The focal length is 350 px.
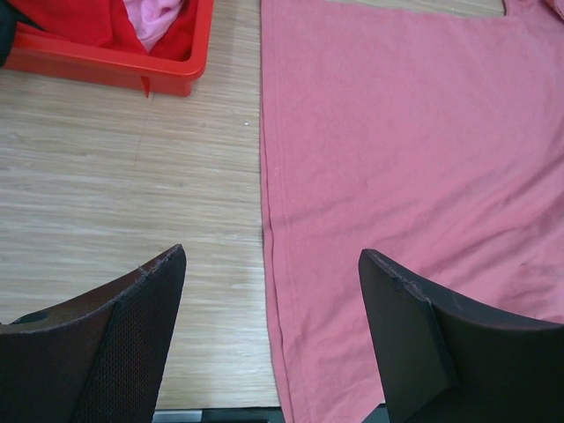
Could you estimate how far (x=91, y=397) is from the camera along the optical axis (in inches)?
2.87

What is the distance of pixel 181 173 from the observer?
366mm

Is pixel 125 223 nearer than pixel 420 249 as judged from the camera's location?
Yes

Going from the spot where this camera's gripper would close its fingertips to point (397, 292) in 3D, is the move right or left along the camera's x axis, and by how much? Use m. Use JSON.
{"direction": "right", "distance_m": 0.038}

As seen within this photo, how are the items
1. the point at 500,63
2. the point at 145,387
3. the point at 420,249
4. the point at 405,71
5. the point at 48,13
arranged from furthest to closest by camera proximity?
1. the point at 500,63
2. the point at 405,71
3. the point at 420,249
4. the point at 48,13
5. the point at 145,387

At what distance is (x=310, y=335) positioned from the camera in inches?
14.46

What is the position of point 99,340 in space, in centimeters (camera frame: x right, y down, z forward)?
(-4.1, 2.8, 7.6)

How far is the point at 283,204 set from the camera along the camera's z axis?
383 mm

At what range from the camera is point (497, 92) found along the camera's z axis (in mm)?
469

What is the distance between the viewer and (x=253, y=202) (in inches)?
14.85

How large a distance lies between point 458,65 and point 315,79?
20.8 cm

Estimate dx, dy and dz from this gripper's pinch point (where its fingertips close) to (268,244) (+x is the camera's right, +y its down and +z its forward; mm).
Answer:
(-12, 15, 223)

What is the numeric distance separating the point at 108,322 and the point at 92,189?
0.309m

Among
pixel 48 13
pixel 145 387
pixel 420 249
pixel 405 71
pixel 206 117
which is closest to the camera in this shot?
pixel 145 387

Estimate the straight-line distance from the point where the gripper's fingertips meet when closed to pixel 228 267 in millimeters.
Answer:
222

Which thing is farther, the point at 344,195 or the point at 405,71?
the point at 405,71

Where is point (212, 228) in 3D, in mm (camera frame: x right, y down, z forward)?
(-74, 16, 364)

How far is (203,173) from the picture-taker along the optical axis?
14.60 inches

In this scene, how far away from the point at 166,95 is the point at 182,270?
0.948 ft

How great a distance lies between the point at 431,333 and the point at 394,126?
385 millimetres

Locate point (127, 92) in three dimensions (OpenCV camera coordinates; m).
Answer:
(-0.167, -0.130, 0.368)

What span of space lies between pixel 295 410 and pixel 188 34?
0.396 meters

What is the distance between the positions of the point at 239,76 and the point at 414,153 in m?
0.231

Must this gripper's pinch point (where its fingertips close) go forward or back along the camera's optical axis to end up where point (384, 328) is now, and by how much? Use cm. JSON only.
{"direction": "back", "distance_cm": 3.3}

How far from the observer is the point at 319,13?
16.99 inches

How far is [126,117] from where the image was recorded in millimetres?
363

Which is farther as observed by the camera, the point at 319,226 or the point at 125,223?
the point at 319,226
